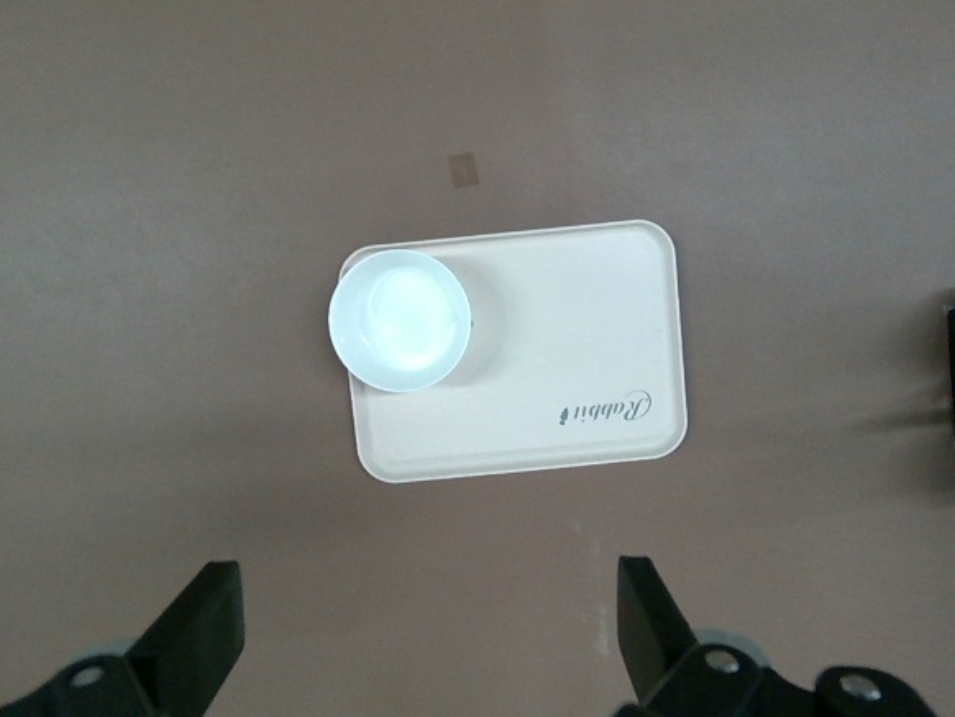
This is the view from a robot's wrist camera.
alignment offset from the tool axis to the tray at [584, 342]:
right: 11.3 centimetres; up: 1.4 centimetres
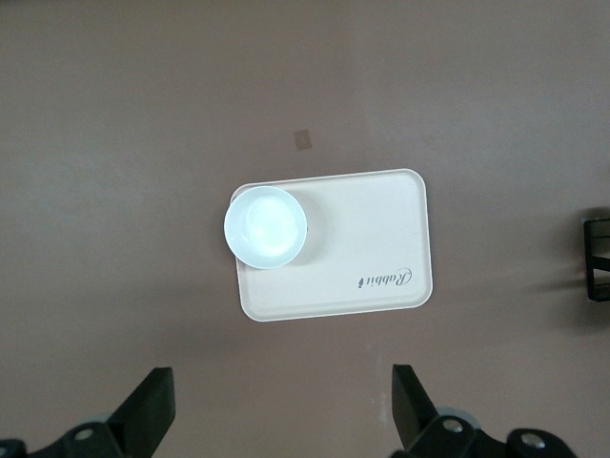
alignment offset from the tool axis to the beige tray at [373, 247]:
right: 11.3 centimetres; up: 0.2 centimetres
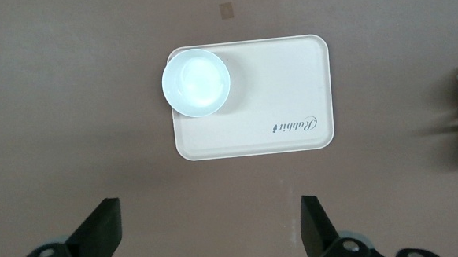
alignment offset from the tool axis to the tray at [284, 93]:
right: 11.1 centimetres; up: 1.4 centimetres
